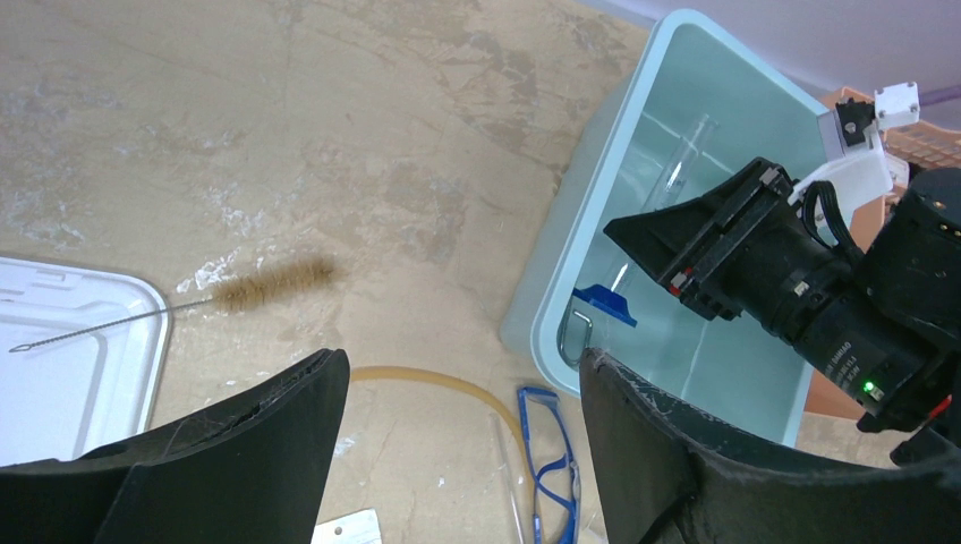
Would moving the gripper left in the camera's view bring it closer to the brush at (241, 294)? Yes.
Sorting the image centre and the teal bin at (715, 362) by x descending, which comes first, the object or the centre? The object.
